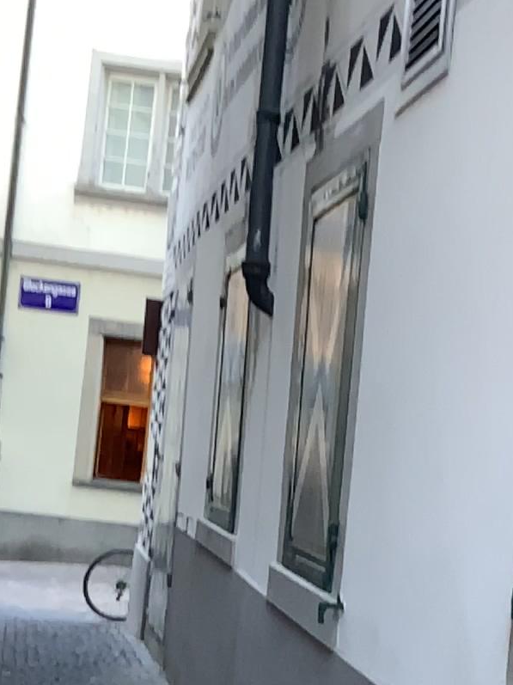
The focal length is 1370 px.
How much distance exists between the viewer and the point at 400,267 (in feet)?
13.4

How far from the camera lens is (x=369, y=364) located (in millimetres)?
4292

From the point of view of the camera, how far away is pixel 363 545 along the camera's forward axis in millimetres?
4122

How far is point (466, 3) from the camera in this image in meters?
3.70

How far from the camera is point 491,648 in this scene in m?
2.98

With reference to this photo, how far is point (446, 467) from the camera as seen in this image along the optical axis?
3436 millimetres

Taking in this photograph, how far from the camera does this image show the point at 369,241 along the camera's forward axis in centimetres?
447
